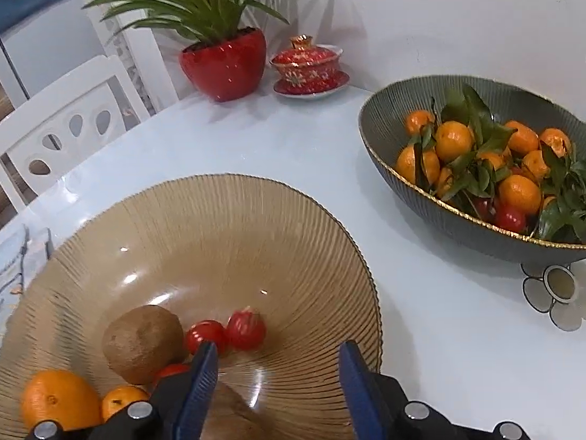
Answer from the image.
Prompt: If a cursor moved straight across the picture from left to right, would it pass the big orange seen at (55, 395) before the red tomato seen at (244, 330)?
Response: Yes

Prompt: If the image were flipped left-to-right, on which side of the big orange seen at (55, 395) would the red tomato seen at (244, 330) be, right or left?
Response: Left

